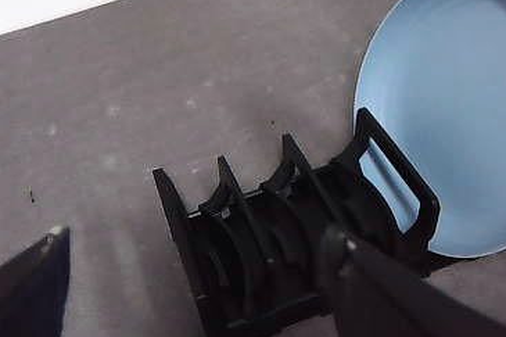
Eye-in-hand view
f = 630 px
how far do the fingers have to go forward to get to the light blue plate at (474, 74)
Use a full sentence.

Along the gripper's pointing direction, the light blue plate at (474, 74) lies ahead of the fingertips by 32.6 centimetres.

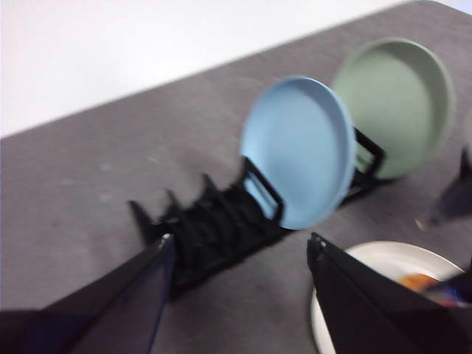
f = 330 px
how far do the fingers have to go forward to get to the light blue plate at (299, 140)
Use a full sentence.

Along the gripper's pointing direction, the light blue plate at (299, 140) lies ahead of the fingertips by 33.7 centimetres.

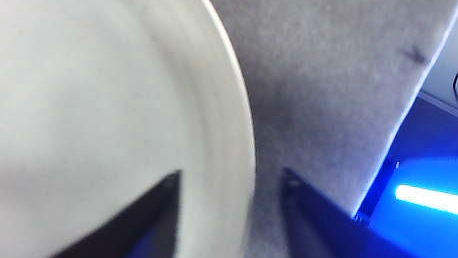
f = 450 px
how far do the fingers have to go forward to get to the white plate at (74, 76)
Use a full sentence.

Along the gripper's pointing direction, the white plate at (74, 76) lies ahead of the fingertips by 4.6 centimetres.

